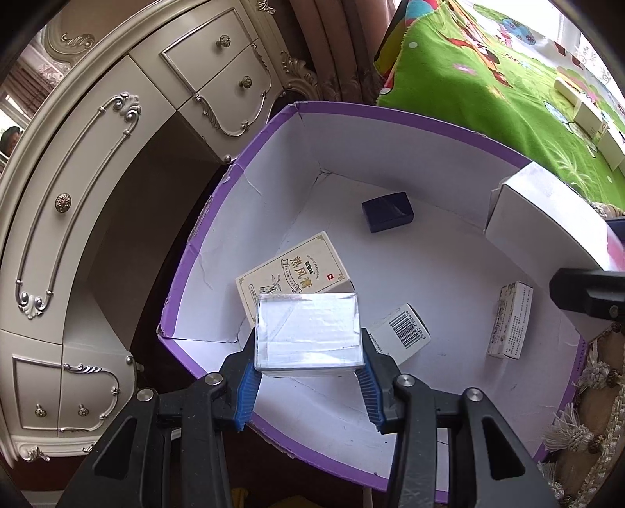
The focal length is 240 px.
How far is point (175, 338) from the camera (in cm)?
16.1
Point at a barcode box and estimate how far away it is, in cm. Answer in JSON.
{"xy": [402, 330], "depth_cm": 17.9}
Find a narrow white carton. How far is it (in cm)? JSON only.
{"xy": [510, 320], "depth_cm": 15.9}
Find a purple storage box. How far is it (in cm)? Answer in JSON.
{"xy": [410, 120], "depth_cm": 15.6}
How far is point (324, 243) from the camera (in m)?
0.206
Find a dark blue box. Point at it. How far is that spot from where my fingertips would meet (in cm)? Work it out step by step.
Where the fingertips would meet: at (307, 332), depth ≈ 13.1 cm
Dark blue box: at (387, 210), depth ≈ 23.0 cm
Forward = object depth - fingertip depth = 23.0 - 13.1 = 9.9 cm
Right of the fingertips ≈ 8.0 cm
Down from the fingertips ≈ -9.5 cm
Total distance = sqrt(forward^2 + right^2 + down^2) = sqrt(9.9^2 + 8.0^2 + (-9.5)^2) = 15.9 cm
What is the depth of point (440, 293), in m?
0.213
